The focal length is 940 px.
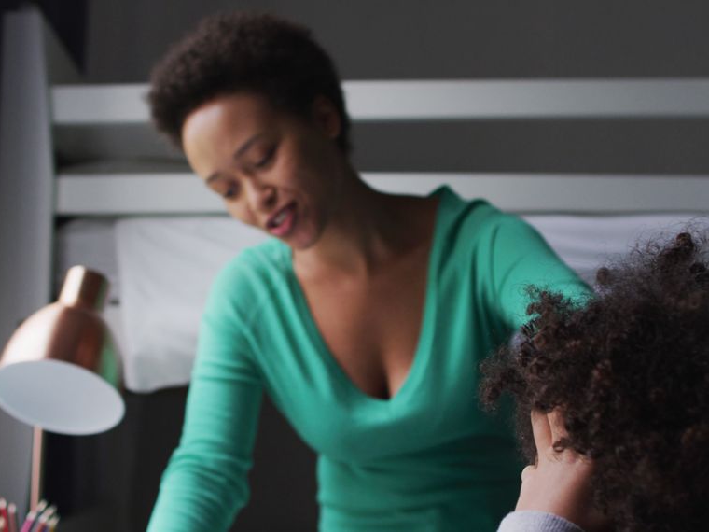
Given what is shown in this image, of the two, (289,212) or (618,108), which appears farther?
(618,108)

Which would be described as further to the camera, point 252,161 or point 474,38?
point 474,38

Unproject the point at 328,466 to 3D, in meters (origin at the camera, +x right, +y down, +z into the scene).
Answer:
(-0.04, 0.29, 1.34)

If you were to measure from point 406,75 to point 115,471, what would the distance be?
1.39 metres

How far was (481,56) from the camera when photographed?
279 cm

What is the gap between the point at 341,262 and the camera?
4.38 feet

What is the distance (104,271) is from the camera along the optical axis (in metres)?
2.01

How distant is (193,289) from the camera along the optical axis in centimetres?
195

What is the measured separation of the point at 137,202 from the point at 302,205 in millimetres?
843

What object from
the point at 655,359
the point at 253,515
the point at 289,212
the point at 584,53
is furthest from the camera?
the point at 584,53

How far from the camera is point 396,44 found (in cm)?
279

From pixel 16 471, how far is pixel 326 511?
2.72 ft

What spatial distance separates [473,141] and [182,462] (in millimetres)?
1796

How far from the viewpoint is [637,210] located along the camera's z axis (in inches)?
78.3

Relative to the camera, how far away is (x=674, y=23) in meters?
2.81

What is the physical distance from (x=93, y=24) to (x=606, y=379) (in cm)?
245

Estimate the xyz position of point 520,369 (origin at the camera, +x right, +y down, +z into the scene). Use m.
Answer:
(0.11, 0.07, 0.65)

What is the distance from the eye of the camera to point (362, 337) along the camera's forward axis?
1.29 metres

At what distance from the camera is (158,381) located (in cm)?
194

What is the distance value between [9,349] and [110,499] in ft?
3.30

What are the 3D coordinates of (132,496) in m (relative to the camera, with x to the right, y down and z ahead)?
(-0.55, 0.57, 2.30)

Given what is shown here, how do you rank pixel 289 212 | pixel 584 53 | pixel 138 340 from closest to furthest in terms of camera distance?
pixel 289 212 → pixel 138 340 → pixel 584 53

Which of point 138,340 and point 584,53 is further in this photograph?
point 584,53
